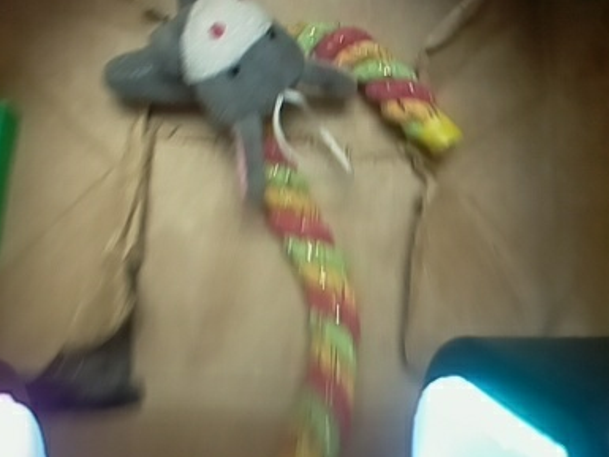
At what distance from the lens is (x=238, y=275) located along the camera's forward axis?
0.644 feet

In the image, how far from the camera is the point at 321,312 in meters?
0.187

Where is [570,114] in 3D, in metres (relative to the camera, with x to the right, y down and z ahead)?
(0.098, -0.042, 0.206)

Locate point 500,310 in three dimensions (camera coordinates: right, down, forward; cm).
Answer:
(7.2, 3.0, 20.6)

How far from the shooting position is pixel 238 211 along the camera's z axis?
19.8cm

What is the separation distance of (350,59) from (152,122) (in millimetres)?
77

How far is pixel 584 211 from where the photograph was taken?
202mm

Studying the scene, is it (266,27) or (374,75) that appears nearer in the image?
(266,27)

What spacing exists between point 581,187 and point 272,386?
13.4 cm

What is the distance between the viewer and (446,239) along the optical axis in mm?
206

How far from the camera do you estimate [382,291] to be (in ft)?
0.666

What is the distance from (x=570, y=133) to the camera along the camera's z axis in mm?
206

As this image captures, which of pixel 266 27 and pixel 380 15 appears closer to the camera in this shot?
pixel 266 27

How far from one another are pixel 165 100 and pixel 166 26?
1.05 inches

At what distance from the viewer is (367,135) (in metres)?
0.205

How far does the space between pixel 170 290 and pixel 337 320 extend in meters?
0.062

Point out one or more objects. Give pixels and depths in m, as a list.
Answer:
- plush donkey (222, 57): 0.158 m
